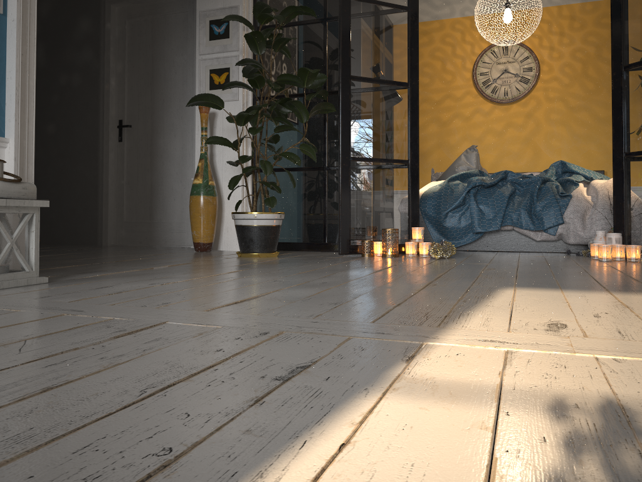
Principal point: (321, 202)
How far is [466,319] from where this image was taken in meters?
1.40

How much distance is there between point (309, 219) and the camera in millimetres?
4286

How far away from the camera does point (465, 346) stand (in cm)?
111

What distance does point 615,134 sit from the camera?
3565 millimetres

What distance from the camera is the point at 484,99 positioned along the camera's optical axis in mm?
6430

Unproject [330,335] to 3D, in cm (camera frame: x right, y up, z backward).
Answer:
(2, -29, -121)

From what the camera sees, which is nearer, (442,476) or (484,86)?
(442,476)

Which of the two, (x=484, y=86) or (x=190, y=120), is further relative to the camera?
(x=484, y=86)

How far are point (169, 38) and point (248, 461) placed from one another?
497 cm

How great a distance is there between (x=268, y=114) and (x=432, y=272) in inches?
63.0

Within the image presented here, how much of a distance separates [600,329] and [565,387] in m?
0.52

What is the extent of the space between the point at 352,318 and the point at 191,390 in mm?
643

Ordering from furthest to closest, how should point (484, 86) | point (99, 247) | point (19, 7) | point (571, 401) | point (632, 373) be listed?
point (484, 86) > point (99, 247) > point (19, 7) > point (632, 373) > point (571, 401)

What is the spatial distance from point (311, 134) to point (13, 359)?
3440 millimetres

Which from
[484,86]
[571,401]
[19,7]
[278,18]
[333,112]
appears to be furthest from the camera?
[484,86]

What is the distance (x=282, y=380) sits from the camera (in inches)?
34.5

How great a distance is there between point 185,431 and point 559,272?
2395 millimetres

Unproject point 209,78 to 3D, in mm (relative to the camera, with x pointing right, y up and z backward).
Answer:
(-897, 995, -4444)

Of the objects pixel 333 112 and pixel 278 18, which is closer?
pixel 278 18

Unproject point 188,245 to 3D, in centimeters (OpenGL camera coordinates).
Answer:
(-117, -38, -489)

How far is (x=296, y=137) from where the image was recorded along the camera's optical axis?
4.34m

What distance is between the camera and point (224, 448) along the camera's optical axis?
2.02 feet

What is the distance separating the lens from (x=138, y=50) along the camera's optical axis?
16.9 ft
